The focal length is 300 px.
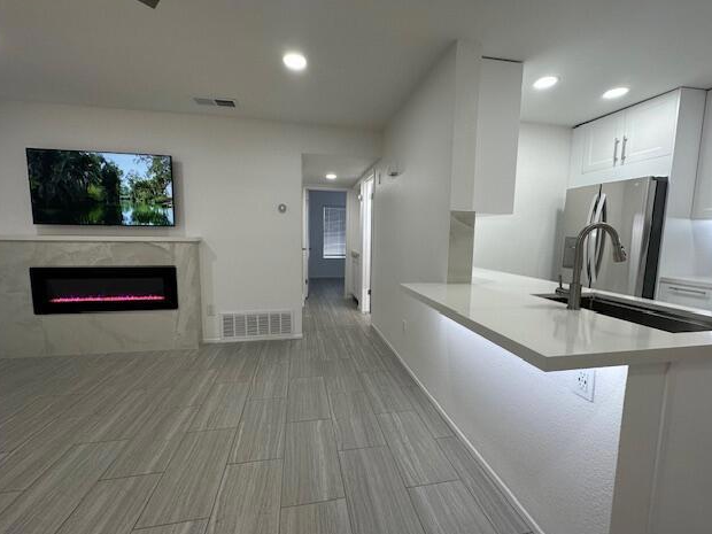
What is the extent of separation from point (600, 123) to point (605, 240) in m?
1.24

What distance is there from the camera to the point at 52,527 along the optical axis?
48.8 inches

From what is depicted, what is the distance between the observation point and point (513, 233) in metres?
3.14

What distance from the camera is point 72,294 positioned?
9.59ft

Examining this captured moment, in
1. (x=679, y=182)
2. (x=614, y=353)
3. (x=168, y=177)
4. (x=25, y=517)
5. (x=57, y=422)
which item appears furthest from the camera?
(x=168, y=177)

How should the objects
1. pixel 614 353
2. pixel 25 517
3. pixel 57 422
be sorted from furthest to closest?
1. pixel 57 422
2. pixel 25 517
3. pixel 614 353

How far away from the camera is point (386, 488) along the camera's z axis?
1.47 m

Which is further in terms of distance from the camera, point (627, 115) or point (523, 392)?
point (627, 115)

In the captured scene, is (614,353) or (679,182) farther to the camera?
(679,182)

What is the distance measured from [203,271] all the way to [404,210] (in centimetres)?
226

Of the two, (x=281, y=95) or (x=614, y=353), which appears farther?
(x=281, y=95)

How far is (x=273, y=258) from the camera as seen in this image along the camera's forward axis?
3400 mm

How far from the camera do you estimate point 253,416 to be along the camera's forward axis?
79.5 inches

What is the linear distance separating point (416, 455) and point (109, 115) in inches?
157

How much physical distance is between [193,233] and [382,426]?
2702 mm

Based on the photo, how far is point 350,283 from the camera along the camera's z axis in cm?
570

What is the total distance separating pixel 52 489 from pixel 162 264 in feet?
6.55

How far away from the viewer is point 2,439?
1.73 metres

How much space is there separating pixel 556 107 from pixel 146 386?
423 centimetres

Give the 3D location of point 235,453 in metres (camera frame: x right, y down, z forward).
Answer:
(-0.68, 1.05, 1.68)

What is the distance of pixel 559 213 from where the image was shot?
3.22 meters

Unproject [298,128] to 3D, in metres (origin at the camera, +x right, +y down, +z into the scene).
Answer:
(-0.64, -1.53, 3.27)

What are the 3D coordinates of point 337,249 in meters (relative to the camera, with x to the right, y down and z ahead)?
(-0.51, -0.46, 7.99)
